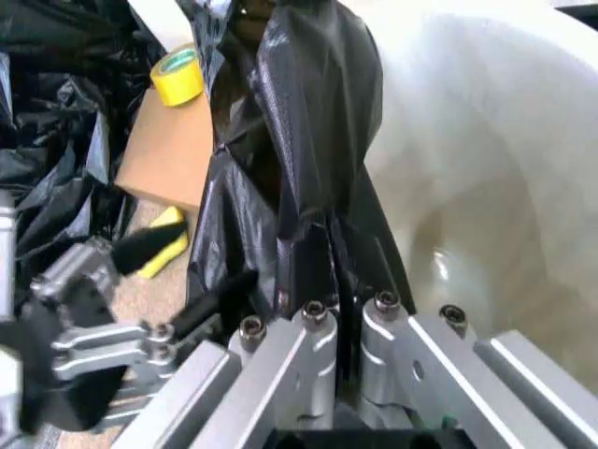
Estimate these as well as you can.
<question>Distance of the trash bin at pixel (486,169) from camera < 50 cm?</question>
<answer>Yes.</answer>
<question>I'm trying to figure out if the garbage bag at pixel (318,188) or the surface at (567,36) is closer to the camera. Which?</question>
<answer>Pretty sure it's the garbage bag at pixel (318,188).</answer>
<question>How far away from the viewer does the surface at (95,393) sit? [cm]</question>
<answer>Maybe 15.8 cm.</answer>
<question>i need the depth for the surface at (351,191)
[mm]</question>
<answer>About 139 mm.</answer>
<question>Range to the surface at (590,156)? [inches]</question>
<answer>Looks like 6.6 in.</answer>
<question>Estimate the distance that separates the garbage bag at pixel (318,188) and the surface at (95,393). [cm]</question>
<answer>About 14.2 cm.</answer>
